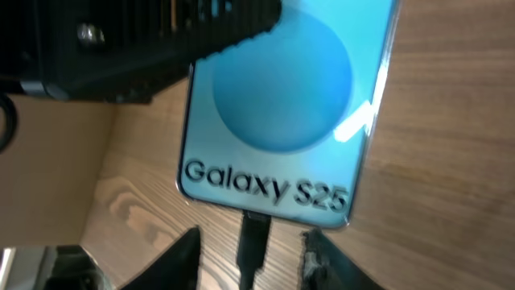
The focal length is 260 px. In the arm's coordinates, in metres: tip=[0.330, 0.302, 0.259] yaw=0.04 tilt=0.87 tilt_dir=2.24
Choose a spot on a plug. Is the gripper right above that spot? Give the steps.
Plug: at (253, 237)
Spot straight below the gripper: (382, 218)
Error right in the picture ≈ -0.009 m
Error up in the picture ≈ -0.001 m
Picture right, in the arm's axes = (cos(yaw), sin(yaw)) = (cos(0.04), sin(0.04)) = (0.999, 0.040)
Picture up, in the arm's axes = (-sin(yaw), cos(yaw)) = (-0.040, 0.999)
Move = error right × picture right + error up × picture up = -0.009 × (0.999, 0.040) + (-0.001) × (-0.040, 0.999) = (-0.009, -0.001) m
Goal = tip + move = (0.330, 0.302) + (-0.009, -0.001) = (0.321, 0.301) m
Length of the move = √((-0.009)² + (-0.001)²) = 0.009 m
Lined up (within 0.02 m)? 0.009 < 0.02, so yes
